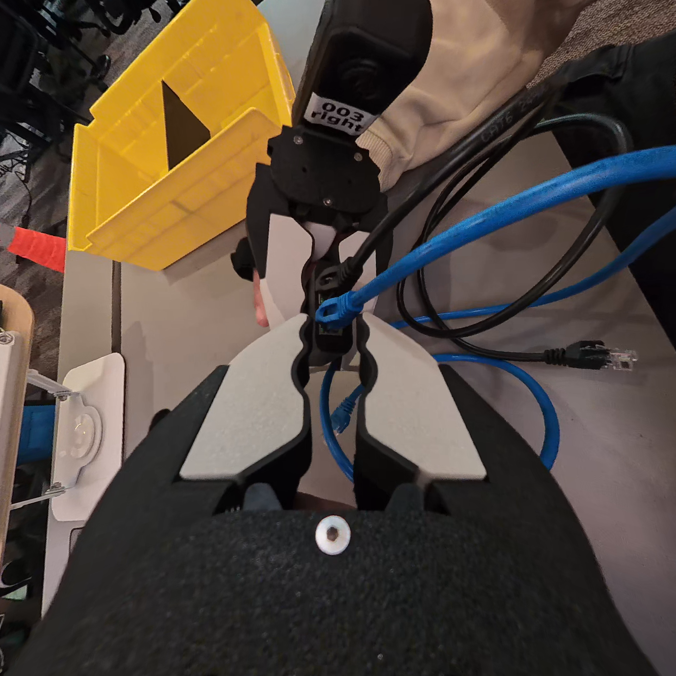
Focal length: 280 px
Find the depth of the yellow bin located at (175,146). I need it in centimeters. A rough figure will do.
About 34cm
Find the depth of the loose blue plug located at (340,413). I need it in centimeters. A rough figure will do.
About 20cm
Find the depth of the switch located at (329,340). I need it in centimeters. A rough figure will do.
About 15cm
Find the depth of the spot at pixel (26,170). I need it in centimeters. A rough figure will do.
About 259cm
